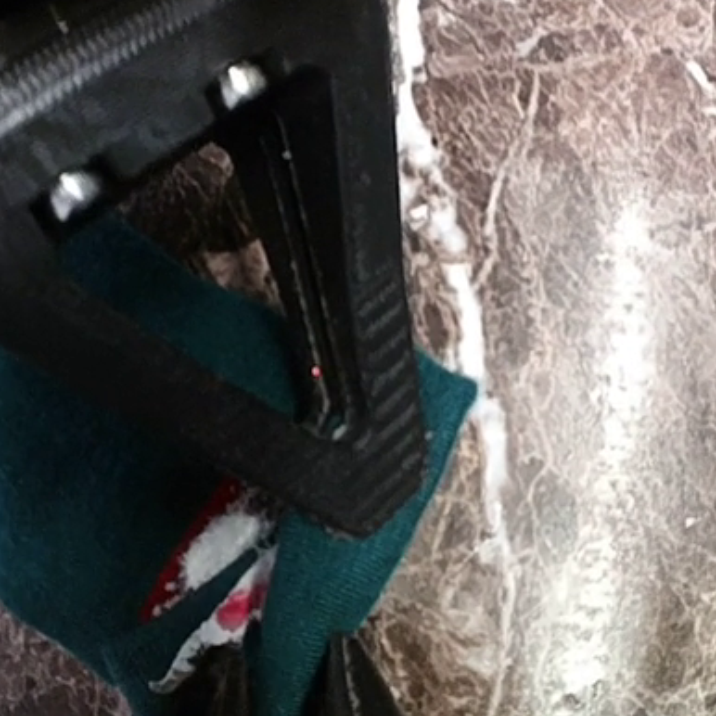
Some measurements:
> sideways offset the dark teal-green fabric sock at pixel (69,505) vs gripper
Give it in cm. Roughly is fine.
4 centimeters to the left.
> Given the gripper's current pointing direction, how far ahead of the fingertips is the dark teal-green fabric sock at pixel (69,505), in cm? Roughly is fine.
3 centimeters ahead.
